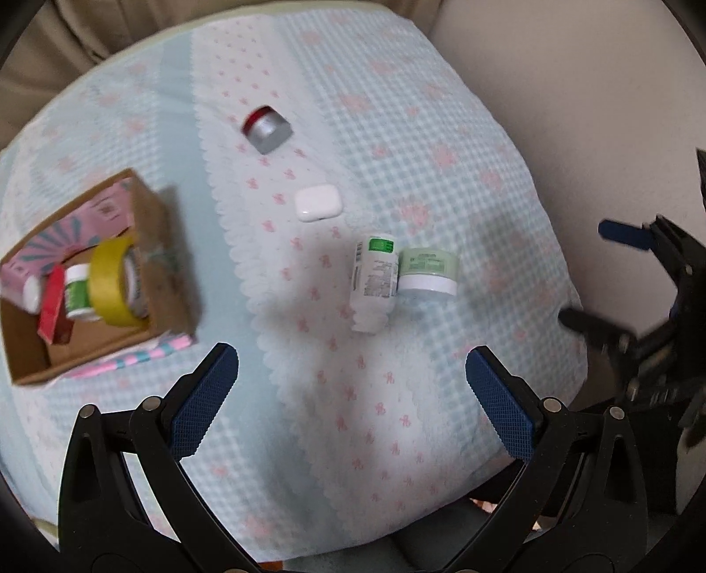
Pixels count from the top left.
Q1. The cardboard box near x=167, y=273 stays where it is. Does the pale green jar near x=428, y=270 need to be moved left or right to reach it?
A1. left

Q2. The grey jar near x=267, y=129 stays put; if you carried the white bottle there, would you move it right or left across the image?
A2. left

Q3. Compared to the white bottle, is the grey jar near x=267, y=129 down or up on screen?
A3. up

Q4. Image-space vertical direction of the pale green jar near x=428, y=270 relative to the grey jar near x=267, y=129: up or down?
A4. down

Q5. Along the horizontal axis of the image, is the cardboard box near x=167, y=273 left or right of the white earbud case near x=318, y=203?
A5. left

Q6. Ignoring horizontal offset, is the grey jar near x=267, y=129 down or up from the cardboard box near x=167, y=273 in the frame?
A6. up

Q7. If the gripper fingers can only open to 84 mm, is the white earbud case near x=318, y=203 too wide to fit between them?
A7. No.

